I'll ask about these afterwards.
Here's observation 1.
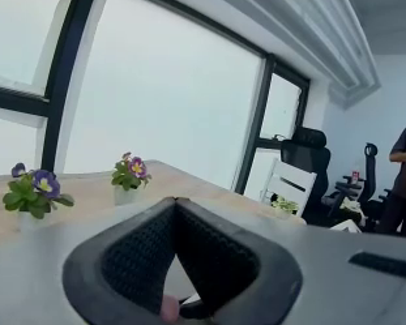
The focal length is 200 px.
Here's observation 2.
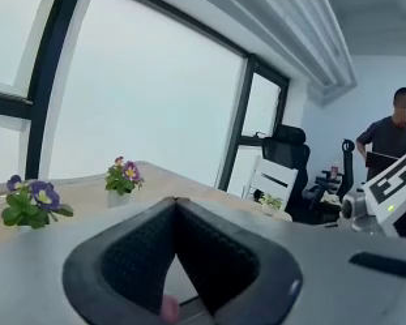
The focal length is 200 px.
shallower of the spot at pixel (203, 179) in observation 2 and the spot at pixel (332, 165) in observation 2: the spot at pixel (203, 179) in observation 2
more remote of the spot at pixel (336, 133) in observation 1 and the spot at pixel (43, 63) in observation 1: the spot at pixel (336, 133) in observation 1
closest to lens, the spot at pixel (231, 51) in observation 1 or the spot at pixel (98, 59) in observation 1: the spot at pixel (98, 59) in observation 1
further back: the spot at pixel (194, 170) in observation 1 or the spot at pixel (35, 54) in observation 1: the spot at pixel (194, 170) in observation 1
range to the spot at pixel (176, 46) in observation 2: 4 ft
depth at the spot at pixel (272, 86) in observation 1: 6 ft
